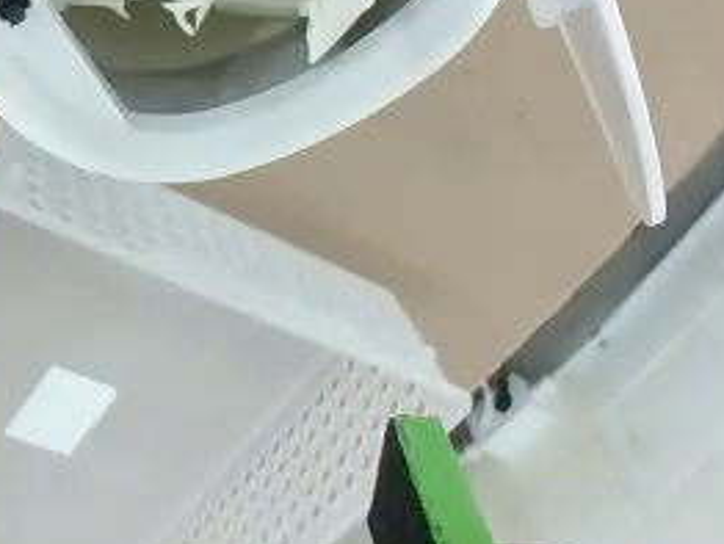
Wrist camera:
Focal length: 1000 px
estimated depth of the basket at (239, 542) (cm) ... 48.3
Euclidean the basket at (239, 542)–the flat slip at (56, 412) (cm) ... 11.2
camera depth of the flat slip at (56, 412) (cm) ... 44.4
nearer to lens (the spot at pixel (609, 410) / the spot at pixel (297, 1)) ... spot at pixel (297, 1)
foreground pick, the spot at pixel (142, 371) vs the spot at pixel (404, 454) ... spot at pixel (404, 454)
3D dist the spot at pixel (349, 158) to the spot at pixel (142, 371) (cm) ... 13.5
